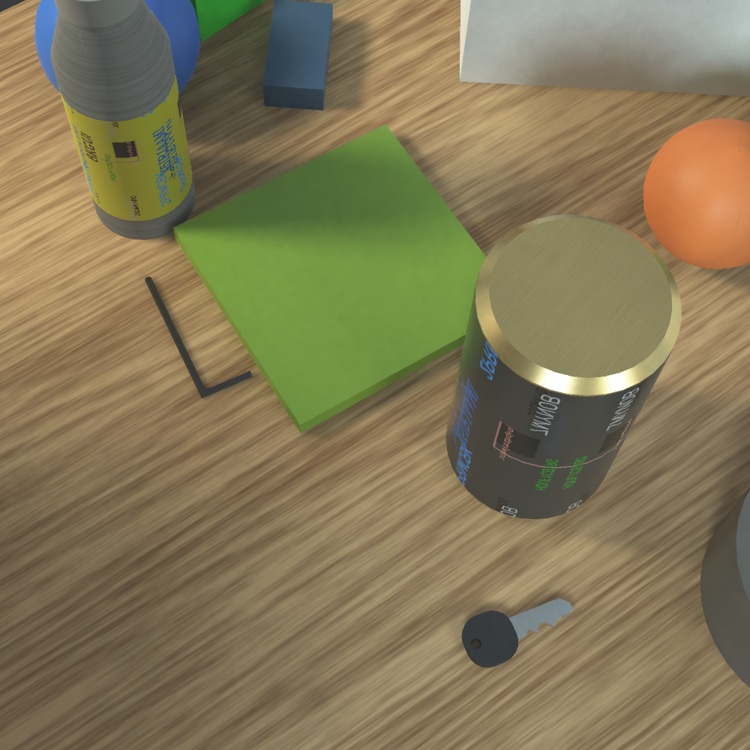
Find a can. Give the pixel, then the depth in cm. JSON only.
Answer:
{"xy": [557, 362], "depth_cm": 38.9}

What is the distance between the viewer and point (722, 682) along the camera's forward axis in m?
0.470

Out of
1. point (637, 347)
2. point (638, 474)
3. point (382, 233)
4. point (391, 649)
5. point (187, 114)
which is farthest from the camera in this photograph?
point (187, 114)

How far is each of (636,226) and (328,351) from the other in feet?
0.494

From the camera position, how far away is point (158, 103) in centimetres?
47.6

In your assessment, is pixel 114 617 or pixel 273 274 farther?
pixel 273 274

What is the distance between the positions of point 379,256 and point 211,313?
7.5 centimetres

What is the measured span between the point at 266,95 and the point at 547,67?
129 mm

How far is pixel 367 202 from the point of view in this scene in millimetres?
548

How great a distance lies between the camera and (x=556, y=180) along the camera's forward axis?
0.567 metres

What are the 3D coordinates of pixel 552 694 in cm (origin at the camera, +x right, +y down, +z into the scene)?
(6.5, 11.7, 46.6)

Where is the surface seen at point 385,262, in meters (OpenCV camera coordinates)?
(0.005, -0.048, 0.535)

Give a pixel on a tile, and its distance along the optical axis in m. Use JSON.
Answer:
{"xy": [338, 274], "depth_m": 0.532}

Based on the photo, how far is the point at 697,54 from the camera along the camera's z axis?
565 mm

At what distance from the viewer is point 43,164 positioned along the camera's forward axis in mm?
562

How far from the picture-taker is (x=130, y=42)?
1.470 feet

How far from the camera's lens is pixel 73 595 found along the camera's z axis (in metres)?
0.477

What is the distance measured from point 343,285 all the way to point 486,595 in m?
0.142

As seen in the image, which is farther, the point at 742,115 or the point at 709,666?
the point at 742,115
